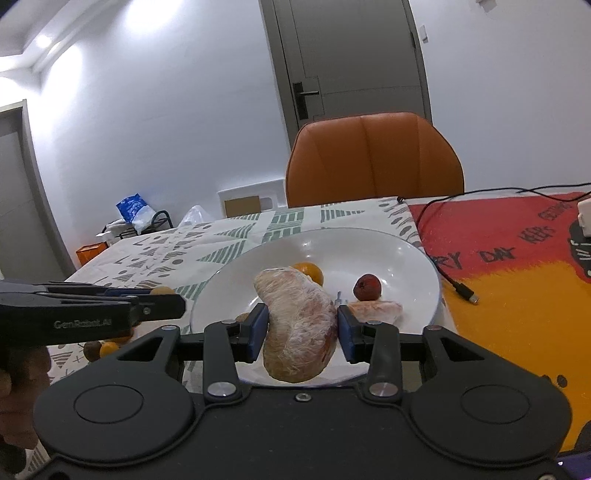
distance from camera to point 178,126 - 1.62 m
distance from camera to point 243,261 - 0.29 m
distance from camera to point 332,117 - 1.51 m
